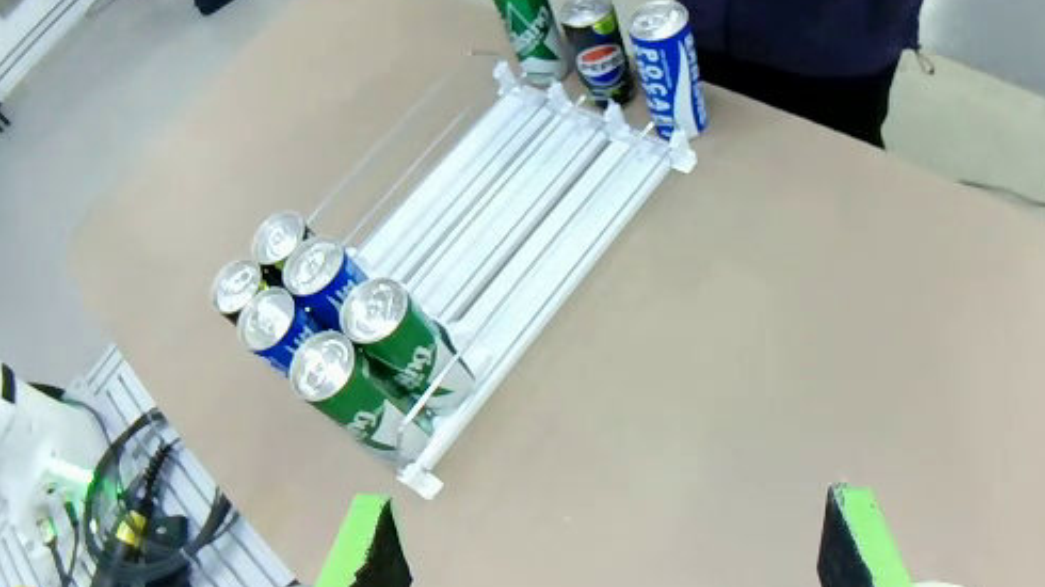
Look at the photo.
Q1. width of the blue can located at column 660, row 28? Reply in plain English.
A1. It's about 50 mm across.

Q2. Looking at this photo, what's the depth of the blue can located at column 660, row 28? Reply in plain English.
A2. Around 621 mm.

